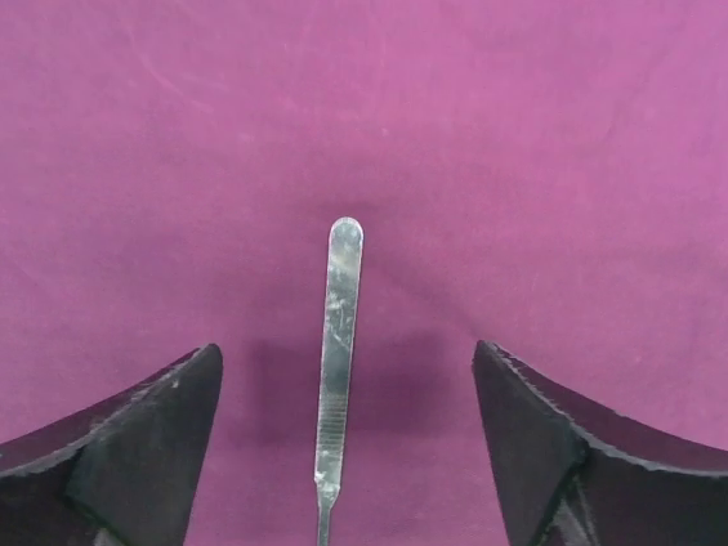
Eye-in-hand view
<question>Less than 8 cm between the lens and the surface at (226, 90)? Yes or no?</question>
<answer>no</answer>
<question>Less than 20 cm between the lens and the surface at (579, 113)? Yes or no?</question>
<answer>yes</answer>
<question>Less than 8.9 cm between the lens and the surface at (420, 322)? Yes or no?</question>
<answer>no</answer>
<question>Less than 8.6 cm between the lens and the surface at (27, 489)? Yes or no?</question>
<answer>yes</answer>
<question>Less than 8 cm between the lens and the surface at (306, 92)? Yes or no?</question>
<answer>no</answer>
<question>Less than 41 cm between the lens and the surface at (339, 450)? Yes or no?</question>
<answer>yes</answer>
